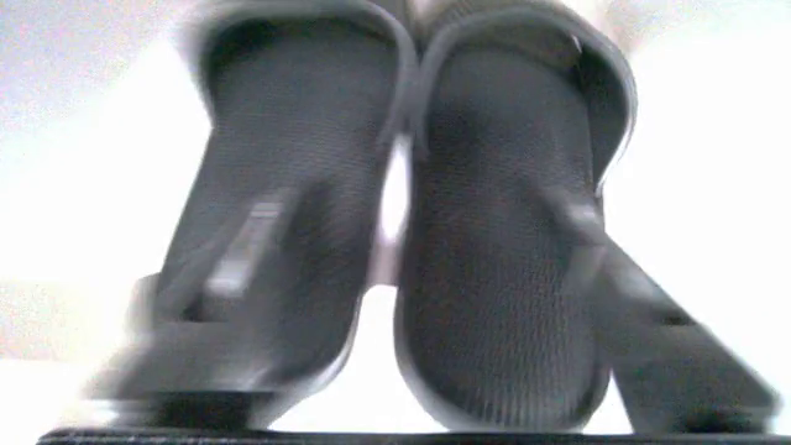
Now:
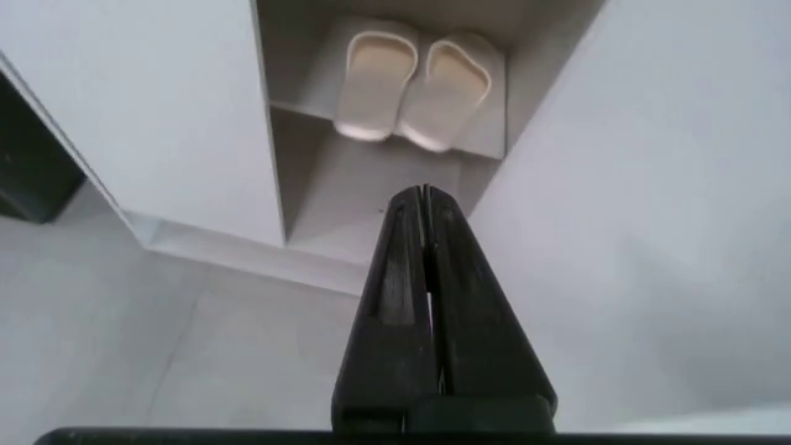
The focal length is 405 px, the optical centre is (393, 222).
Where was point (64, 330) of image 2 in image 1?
out of view
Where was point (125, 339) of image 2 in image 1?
out of view
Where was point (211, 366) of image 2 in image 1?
out of view
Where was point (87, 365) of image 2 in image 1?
out of view
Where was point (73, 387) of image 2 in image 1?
out of view
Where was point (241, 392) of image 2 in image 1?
out of view
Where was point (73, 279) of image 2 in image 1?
out of view
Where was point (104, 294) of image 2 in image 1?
out of view
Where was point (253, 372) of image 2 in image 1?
out of view
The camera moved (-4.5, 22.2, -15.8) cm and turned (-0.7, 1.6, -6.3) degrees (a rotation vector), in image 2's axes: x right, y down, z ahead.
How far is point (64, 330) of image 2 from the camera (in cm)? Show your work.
Same point in image 1: out of view, so can't triangulate
Depth by eye ≈ 71.0 cm
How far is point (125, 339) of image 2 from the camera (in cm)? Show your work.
Same point in image 1: out of view, so can't triangulate
Depth by eye ≈ 71.2 cm
